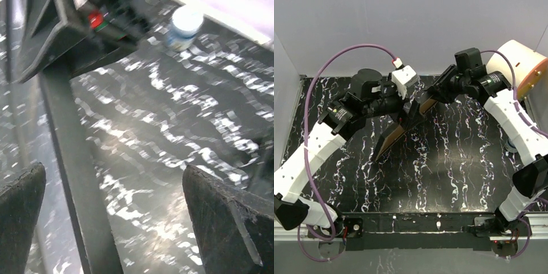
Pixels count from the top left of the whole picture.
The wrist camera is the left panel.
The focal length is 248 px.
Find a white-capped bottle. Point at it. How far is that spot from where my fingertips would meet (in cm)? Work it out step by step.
Where the fingertips would meet: pixel (113, 168), depth ≈ 14.9 cm
White-capped bottle: pixel (182, 25), depth ≈ 52.7 cm
Ahead = object depth − fingertip depth = 52.7 − 14.9 = 37.8 cm
Right of the fingertips ≈ 14.3 cm
Down from the fingertips ≈ -26.1 cm
Total distance = √(ahead² + right² + down²) = √(37.8² + 14.3² + (-26.1)²) = 48.1 cm
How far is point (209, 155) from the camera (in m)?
0.513
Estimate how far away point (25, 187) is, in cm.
11.8
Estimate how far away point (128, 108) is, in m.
0.533
